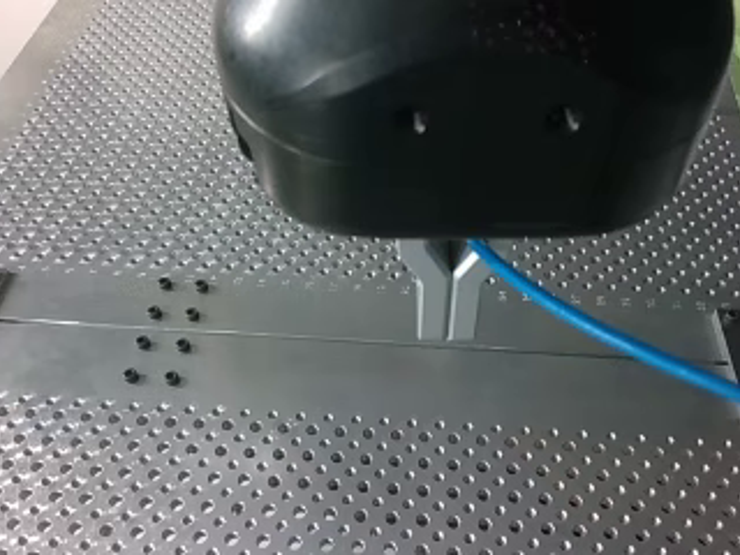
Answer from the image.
- pixel x=604, y=530 depth (from camera): 0.441 meters
- camera range to the counter at x=126, y=174: 0.676 meters
- pixel x=468, y=470 z distance from camera: 0.470 meters
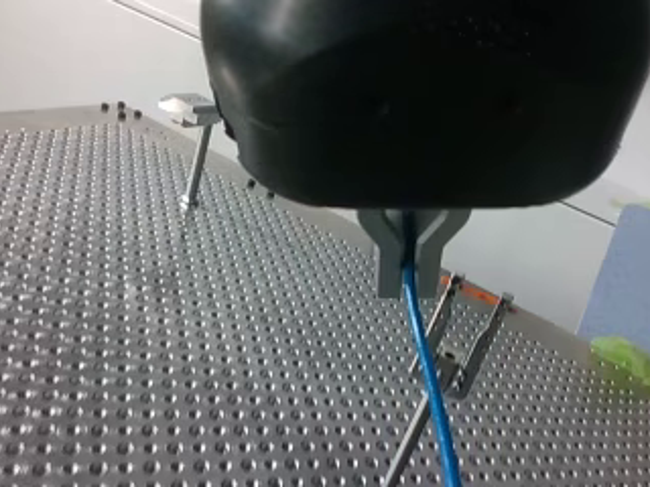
- pixel x=43, y=155 depth (from camera): 0.670 meters
- camera range to pixel x=226, y=248: 0.614 meters
- pixel x=598, y=250 z distance from camera: 1.064 meters
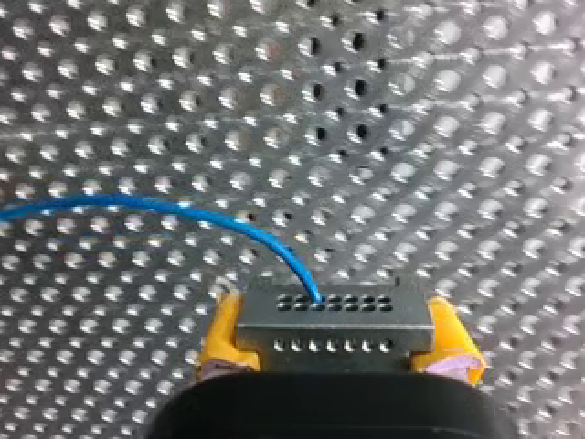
- the connector at x=331, y=317 depth (from camera): 0.113 meters
- camera range to pixel x=194, y=46: 0.263 meters
- pixel x=185, y=240 z distance from camera: 0.293 meters
